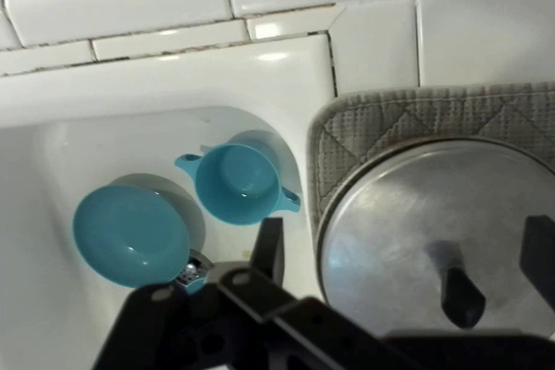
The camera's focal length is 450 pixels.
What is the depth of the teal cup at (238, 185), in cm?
51.4
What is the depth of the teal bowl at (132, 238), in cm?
56.0
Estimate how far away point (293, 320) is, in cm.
9.1
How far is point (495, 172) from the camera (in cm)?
24.4
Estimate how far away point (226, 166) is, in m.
0.523
